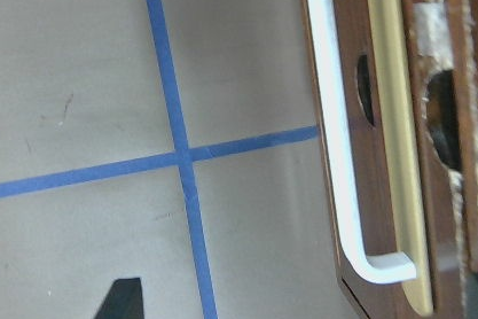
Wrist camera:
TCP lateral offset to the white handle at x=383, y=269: Right by 1.7 inches.
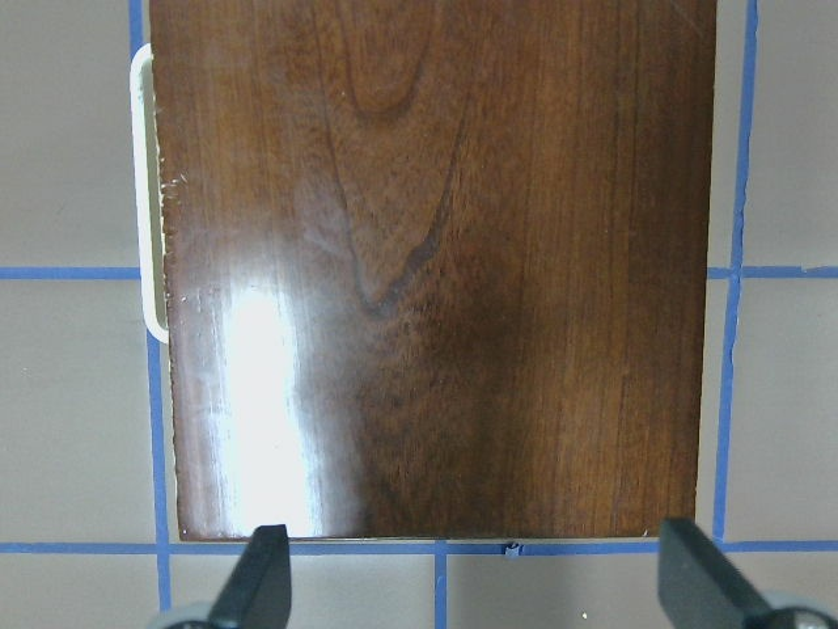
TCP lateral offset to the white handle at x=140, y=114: Left by 6.6 inches.
